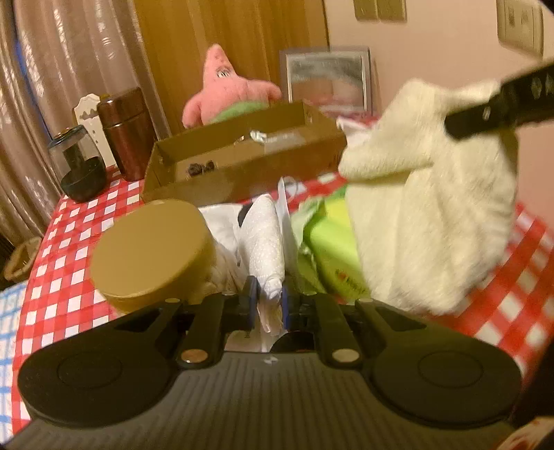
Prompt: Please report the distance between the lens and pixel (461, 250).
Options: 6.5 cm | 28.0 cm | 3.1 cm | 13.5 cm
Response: 13.5 cm

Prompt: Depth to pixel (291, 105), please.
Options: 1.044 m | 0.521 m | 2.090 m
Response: 0.521 m

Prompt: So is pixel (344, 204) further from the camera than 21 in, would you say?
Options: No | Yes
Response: No

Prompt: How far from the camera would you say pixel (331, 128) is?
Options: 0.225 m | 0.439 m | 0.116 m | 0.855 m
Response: 0.439 m

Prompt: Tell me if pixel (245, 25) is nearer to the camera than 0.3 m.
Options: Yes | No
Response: No

